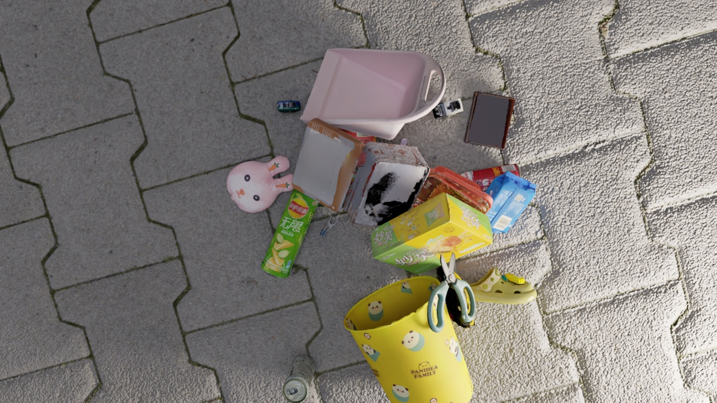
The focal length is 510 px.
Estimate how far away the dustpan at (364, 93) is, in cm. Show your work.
Edge pixels: (309, 94), (444, 93)
True size across the line of sight ~ 29.0 cm
Size in pixels = sqrt((444 - 309)**2 + (94 - 93)**2) = 135 px
Depth = focal length * true size / size in pixels = 510 * 29.0 / 135 = 109.6 cm
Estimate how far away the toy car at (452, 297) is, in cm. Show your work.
Edge pixels: (441, 266), (459, 326)
True size across the line of sight ~ 13.8 cm
Size in pixels = sqrt((459 - 441)**2 + (326 - 266)**2) = 63 px
Depth = focal length * true size / size in pixels = 510 * 13.8 / 63 = 111.7 cm
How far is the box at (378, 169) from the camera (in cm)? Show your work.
Edge pixels: (298, 157), (418, 193)
True size across the line of sight ~ 26.6 cm
Size in pixels = sqrt((418 - 298)**2 + (193 - 157)**2) = 125 px
Depth = focal length * true size / size in pixels = 510 * 26.6 / 125 = 108.5 cm
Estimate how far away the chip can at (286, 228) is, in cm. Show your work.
Edge pixels: (306, 195), (272, 275)
True size across the line of sight ~ 20.2 cm
Size in pixels = sqrt((306 - 272)**2 + (275 - 195)**2) = 87 px
Depth = focal length * true size / size in pixels = 510 * 20.2 / 87 = 118.4 cm
